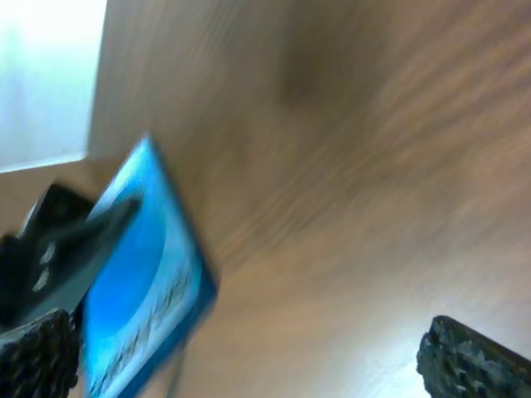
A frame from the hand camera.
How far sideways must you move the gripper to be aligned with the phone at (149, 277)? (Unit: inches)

Left by 1.7 inches.

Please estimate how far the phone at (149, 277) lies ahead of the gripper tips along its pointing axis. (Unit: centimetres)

Approximately 5.4 centimetres.

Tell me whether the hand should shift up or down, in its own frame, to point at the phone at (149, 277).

Down.

